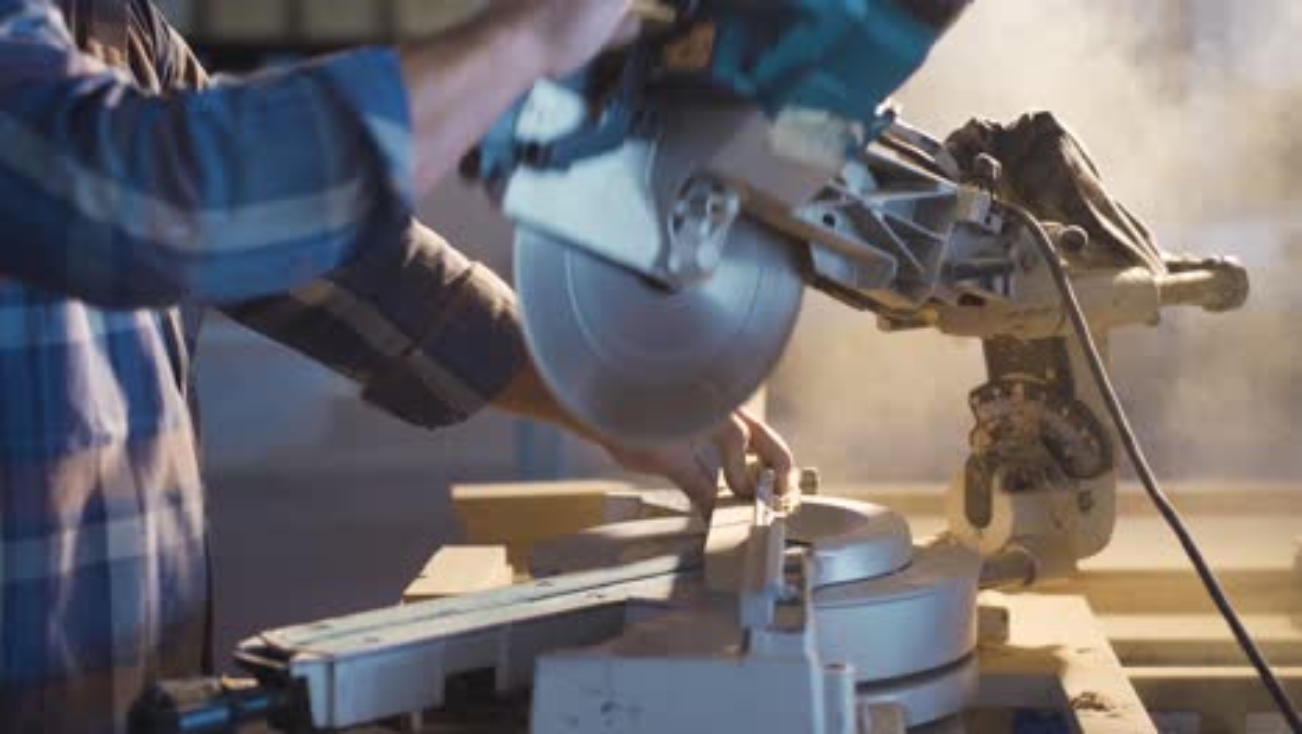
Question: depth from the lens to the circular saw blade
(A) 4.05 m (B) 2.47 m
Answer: B

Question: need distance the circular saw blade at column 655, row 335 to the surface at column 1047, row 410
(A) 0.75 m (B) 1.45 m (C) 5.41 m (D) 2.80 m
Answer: A

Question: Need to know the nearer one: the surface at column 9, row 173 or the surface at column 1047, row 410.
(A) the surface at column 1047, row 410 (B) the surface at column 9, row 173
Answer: B

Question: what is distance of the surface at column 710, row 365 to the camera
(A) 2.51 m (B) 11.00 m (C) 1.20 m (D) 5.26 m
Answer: A

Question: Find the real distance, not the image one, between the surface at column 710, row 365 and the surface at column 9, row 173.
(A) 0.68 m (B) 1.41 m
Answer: A

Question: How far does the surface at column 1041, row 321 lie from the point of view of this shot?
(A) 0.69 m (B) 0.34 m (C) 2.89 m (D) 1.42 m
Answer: C

